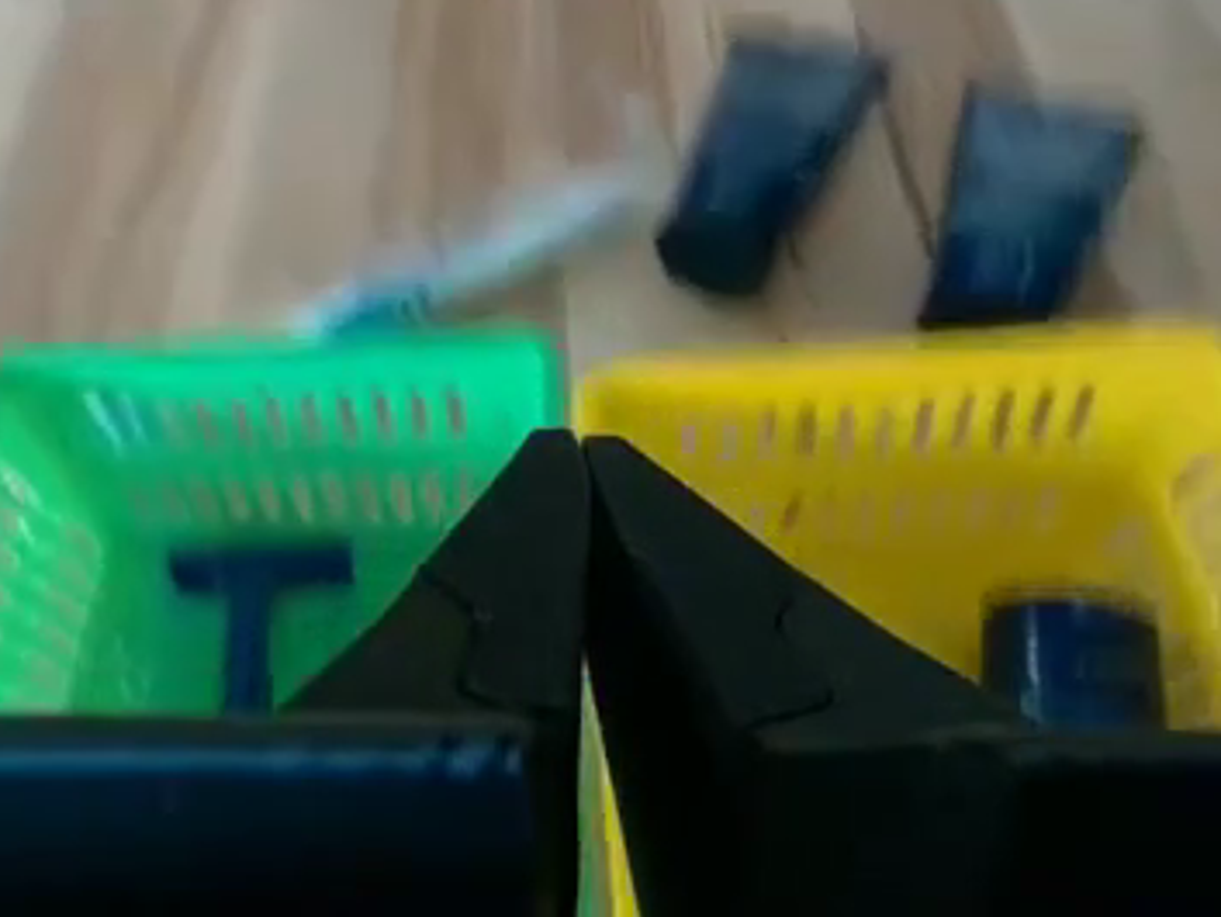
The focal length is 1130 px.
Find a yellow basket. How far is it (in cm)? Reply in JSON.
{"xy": [1160, 493], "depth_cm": 19.9}
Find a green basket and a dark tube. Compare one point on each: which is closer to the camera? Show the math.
Green basket: at (53, 541), depth ≈ 22.4 cm
Dark tube: at (1063, 655), depth ≈ 18.9 cm
Compare the depths: 18.9 < 22.4
Closer: dark tube
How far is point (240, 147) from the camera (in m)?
0.329
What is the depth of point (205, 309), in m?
0.292
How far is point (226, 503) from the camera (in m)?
0.235
